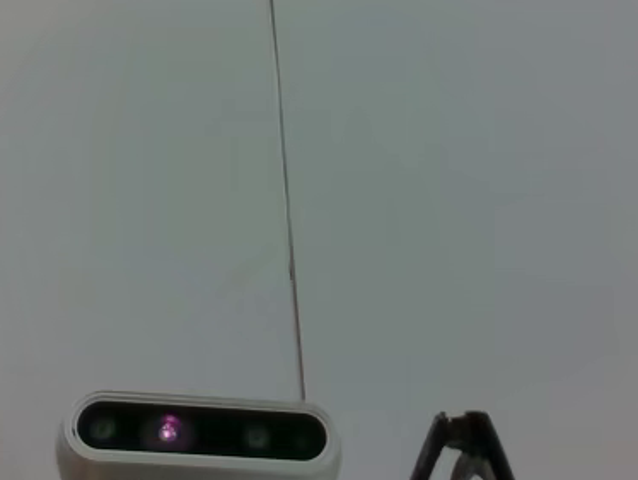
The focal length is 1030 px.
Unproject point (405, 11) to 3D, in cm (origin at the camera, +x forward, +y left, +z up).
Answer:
(80.8, -6.7, 17.9)

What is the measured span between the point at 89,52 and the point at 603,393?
0.481m

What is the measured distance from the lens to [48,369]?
2.569ft

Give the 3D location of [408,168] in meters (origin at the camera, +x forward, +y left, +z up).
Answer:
(0.812, -0.070, 0.056)

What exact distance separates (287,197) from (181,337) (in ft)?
0.445

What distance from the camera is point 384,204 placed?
2.660 feet

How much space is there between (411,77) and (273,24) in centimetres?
11.6

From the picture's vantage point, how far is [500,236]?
2.696ft

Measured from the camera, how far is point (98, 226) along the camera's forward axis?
2.574 ft

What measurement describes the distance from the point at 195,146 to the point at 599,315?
13.63 inches

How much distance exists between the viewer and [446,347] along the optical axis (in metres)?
0.816

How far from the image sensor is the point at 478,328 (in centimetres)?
81.9

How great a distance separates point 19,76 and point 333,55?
0.786ft

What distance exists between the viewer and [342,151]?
2.643 feet

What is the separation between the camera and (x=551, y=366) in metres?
0.826

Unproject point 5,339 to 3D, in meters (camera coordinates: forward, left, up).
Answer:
(0.779, 0.237, -0.075)

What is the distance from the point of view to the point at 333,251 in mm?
806

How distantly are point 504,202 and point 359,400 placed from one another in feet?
0.634
